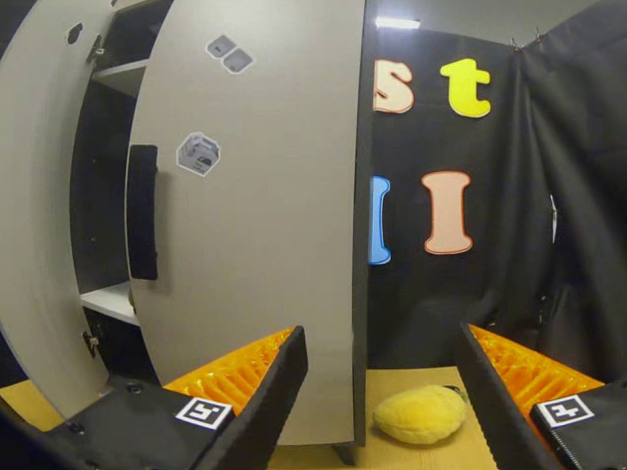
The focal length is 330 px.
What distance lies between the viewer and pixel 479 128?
97.1 centimetres

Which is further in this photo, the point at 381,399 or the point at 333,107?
the point at 381,399

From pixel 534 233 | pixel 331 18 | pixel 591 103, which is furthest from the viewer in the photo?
pixel 534 233

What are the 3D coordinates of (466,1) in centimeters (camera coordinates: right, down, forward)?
(61.2, -116.2, 91.4)

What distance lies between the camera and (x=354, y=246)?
13.11 inches

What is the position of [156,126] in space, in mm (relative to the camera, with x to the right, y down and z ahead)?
(-176, -122, 298)

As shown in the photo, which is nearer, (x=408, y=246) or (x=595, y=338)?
(x=595, y=338)

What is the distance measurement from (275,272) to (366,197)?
131 millimetres

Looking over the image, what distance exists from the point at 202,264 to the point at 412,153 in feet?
2.865

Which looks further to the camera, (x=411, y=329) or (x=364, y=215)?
(x=411, y=329)

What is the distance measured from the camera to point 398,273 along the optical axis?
3.365 feet

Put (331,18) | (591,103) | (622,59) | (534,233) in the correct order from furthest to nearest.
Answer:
(534,233) → (591,103) → (622,59) → (331,18)

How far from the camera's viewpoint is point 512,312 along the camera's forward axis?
946 millimetres

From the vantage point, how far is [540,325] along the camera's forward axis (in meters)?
0.858

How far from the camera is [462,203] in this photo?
0.999m

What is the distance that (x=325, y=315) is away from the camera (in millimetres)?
343

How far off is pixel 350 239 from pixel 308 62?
225 mm

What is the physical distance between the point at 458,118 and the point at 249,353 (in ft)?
3.705

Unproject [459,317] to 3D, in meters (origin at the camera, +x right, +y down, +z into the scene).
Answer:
(0.501, 0.350, 1.024)

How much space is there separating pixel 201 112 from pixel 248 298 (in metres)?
0.227

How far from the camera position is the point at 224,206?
12.53 inches

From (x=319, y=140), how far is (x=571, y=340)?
968mm

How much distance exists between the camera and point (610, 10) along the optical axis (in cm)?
37.5
